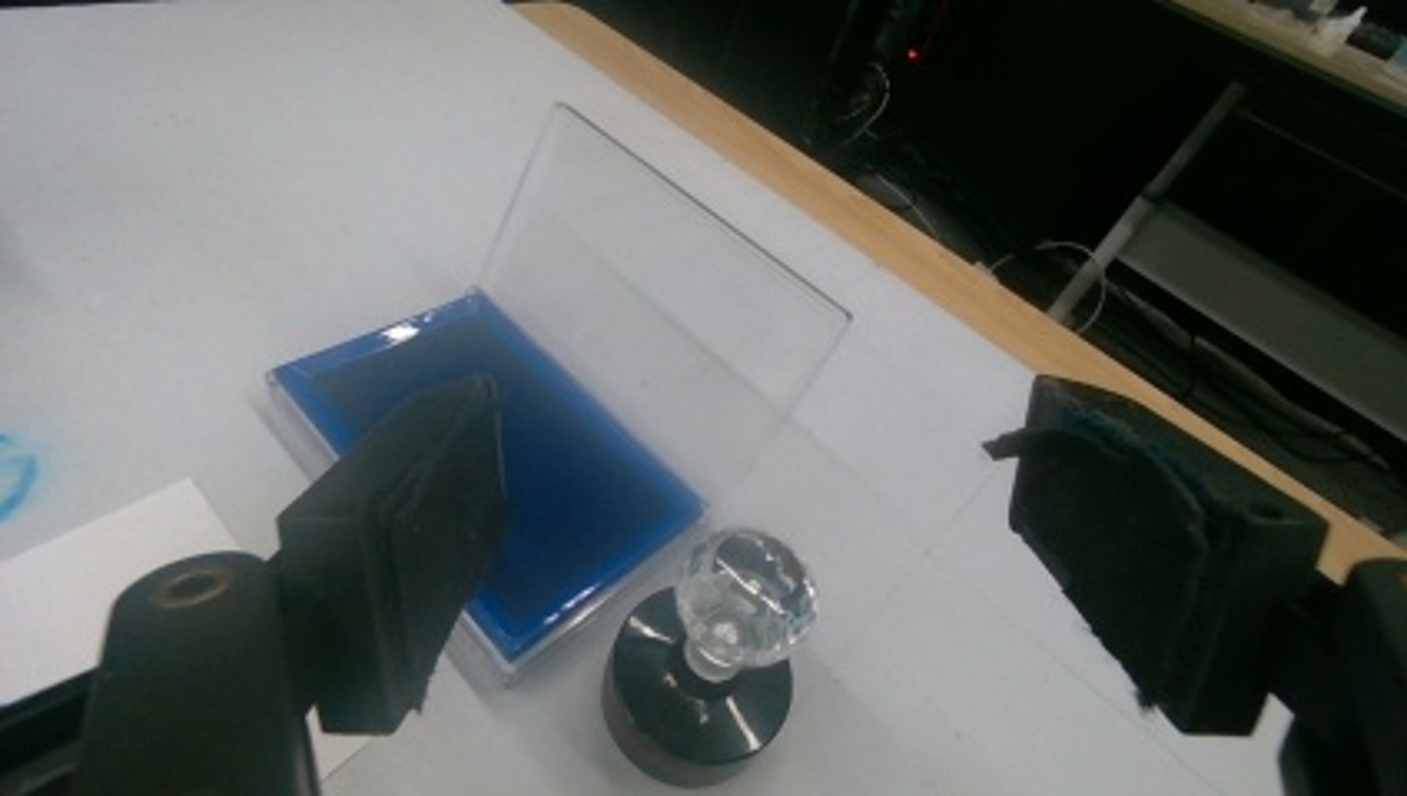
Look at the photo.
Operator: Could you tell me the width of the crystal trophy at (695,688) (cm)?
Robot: 4.9 cm
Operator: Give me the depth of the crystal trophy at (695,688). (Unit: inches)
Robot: 7.7 in
